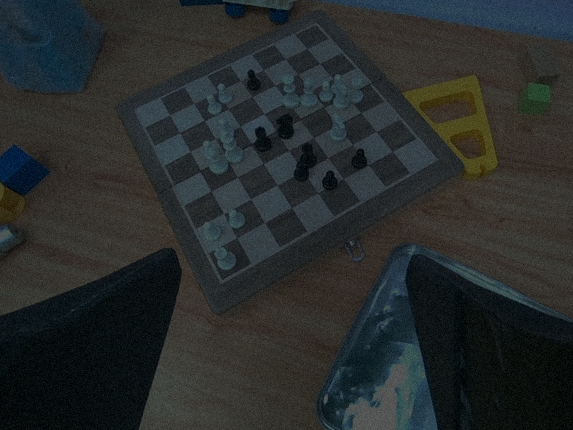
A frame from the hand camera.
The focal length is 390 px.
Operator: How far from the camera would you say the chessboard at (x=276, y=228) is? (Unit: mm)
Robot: 377 mm.
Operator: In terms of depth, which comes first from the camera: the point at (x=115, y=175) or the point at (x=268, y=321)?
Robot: The point at (x=268, y=321).
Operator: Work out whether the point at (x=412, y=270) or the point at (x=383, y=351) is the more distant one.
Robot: The point at (x=383, y=351).
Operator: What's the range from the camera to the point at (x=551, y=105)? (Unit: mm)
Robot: 433 mm.
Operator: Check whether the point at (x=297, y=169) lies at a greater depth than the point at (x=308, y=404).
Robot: Yes.
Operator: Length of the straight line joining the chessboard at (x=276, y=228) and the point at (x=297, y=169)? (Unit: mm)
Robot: 64 mm.
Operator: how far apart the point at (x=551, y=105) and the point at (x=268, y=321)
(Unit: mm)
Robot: 407 mm.
